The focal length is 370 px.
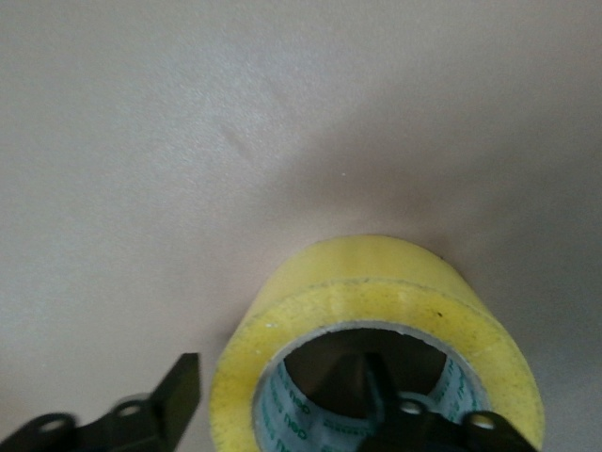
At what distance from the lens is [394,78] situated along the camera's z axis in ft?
0.450

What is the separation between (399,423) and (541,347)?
9.4 centimetres

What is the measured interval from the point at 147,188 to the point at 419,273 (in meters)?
0.114

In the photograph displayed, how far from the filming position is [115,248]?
162 mm

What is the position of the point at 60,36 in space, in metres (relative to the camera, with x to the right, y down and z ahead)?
(-0.096, -0.077, 0.143)

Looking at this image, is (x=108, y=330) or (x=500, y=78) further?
(x=108, y=330)

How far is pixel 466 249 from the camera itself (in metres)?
0.150

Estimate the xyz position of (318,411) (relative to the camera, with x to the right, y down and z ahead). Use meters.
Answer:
(0.007, 0.086, 0.172)

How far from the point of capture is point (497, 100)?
136mm

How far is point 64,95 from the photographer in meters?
0.149

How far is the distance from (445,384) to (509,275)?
2.14 inches

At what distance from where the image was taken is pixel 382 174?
0.478ft

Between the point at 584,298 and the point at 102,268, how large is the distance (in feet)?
0.689

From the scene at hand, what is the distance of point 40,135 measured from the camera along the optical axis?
0.504ft

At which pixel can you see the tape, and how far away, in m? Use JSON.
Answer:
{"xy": [376, 282], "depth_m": 0.107}

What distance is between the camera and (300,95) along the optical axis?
13.9 centimetres

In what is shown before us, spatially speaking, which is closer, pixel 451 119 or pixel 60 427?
pixel 60 427

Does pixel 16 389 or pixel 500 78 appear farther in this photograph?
pixel 16 389
